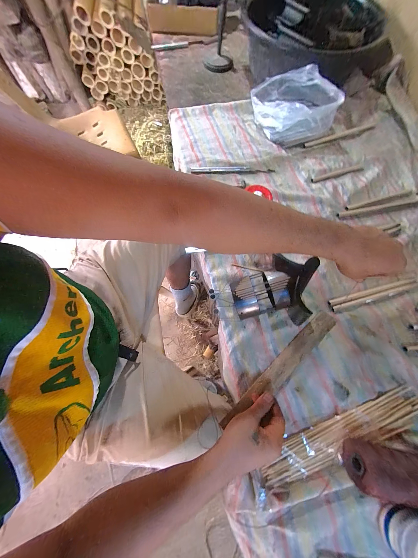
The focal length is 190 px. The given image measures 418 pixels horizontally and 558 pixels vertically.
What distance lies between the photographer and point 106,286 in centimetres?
46.1

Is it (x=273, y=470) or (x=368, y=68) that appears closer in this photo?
(x=273, y=470)

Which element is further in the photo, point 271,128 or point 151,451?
point 271,128

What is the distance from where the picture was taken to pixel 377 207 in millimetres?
493

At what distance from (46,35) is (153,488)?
207.6 cm

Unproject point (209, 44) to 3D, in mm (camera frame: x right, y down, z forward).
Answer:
(0, -914, 733)

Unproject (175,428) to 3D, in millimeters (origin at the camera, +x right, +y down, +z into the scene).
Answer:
(-65, 291, 365)

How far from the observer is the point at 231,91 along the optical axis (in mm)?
676

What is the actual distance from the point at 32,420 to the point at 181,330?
733mm

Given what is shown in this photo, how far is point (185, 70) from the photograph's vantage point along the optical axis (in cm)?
68.0

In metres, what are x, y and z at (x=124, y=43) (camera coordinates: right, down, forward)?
(-0.459, -1.283, 1.027)

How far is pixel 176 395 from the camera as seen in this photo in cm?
40.7

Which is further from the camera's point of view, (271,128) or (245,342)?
(271,128)

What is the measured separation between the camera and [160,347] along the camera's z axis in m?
0.52

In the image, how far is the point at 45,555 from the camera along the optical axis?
0.734ft

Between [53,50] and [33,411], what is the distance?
1.93 m

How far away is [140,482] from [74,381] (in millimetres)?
191

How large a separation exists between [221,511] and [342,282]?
0.83 m

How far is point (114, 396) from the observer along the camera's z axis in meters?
0.39

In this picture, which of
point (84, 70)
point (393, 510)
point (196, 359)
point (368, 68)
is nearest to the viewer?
point (393, 510)

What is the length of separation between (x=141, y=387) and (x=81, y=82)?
1.83m

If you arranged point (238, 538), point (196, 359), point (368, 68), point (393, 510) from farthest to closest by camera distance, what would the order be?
1. point (196, 359)
2. point (368, 68)
3. point (238, 538)
4. point (393, 510)

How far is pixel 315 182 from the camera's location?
1.708 ft
